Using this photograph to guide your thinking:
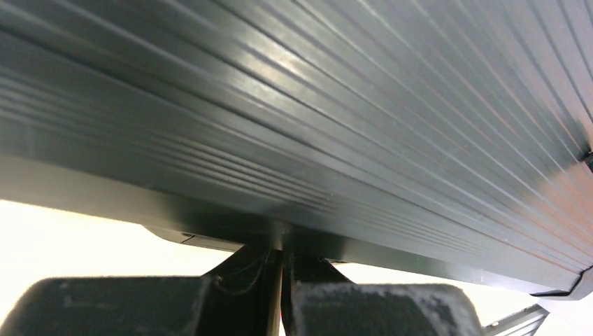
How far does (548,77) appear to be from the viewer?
0.208 feet

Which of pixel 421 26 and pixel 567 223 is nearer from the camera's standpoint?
pixel 421 26

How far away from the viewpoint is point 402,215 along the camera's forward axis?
0.063 m

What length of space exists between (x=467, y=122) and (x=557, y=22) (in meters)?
0.024

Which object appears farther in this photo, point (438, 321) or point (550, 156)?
point (550, 156)

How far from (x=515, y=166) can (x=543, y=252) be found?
0.214 ft

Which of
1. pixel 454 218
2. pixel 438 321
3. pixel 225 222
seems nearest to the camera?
pixel 438 321

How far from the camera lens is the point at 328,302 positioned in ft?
0.104

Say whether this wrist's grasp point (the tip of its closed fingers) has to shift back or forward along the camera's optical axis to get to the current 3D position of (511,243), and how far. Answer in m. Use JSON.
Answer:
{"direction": "back", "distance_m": 0.051}

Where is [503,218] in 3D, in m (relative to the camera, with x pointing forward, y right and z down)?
(0.086, 0.058, 0.014)

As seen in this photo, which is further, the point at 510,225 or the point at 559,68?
the point at 510,225

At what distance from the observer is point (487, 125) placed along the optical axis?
62 millimetres

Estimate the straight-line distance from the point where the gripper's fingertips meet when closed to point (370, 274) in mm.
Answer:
131

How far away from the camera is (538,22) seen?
53 mm

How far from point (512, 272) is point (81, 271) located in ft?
0.600

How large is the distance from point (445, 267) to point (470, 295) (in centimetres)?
35.0

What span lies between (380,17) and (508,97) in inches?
1.50

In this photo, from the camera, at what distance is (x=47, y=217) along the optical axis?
0.401 feet

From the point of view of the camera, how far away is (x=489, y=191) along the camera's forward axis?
0.246 ft

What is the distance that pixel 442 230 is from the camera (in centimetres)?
7.3

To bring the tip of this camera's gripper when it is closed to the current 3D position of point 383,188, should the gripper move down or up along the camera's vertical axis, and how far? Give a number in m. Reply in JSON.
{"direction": "up", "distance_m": 0.021}

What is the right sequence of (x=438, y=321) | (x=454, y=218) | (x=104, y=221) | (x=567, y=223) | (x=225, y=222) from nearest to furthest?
(x=438, y=321) < (x=225, y=222) < (x=454, y=218) < (x=567, y=223) < (x=104, y=221)

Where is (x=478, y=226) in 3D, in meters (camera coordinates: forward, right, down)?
(0.081, 0.048, 0.015)

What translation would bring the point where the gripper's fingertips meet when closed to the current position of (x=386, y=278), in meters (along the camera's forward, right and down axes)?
(0.108, 0.081, 0.068)

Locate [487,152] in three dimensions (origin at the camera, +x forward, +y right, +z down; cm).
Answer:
(6.6, 4.2, -0.4)

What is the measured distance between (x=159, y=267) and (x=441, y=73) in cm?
15.9

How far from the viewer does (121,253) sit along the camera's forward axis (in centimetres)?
14.3
